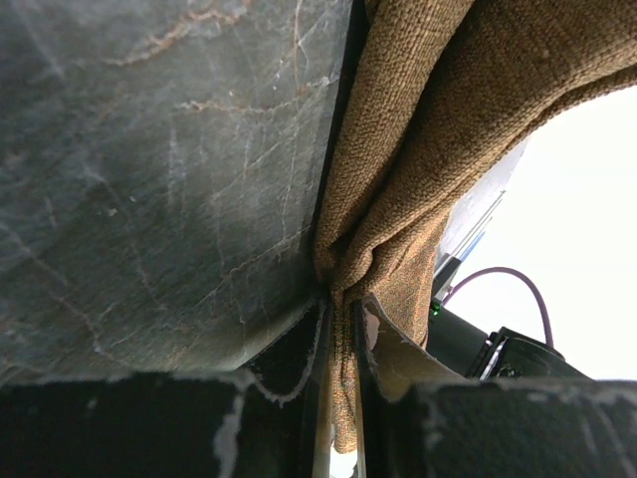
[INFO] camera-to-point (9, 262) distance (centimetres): 5.3
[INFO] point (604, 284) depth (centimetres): 57.0
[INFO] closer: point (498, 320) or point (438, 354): point (438, 354)
